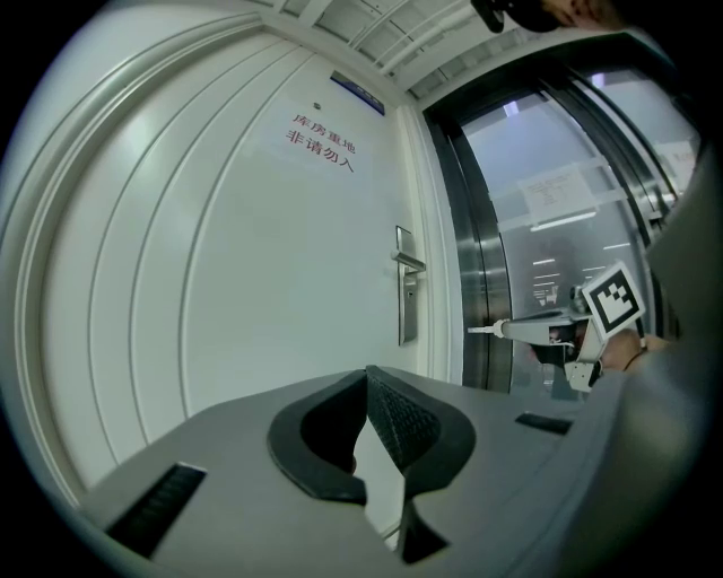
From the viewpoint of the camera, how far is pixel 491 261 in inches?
27.91

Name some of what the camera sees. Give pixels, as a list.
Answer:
- key (479,330)

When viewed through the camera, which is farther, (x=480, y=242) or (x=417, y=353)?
(x=480, y=242)

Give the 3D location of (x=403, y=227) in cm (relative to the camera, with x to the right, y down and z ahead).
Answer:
(12.3, -18.8, 51.6)

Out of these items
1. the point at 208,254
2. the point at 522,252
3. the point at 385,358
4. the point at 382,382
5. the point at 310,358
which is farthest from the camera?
the point at 522,252

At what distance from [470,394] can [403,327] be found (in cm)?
37.3

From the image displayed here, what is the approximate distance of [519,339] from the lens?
0.606ft

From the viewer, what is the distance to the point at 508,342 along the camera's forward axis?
600mm

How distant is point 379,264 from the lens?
16.46 inches

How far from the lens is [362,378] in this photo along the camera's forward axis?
3.71 inches

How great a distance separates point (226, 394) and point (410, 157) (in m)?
0.922

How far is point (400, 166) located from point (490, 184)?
23.54 inches

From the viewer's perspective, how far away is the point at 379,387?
0.088m

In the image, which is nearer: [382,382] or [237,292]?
[382,382]

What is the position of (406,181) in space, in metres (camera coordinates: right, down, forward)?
(0.158, -0.405, 0.582)

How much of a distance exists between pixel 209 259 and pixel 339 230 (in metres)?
0.247

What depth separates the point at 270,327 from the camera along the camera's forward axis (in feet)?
0.797

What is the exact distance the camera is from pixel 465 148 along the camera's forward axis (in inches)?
33.64
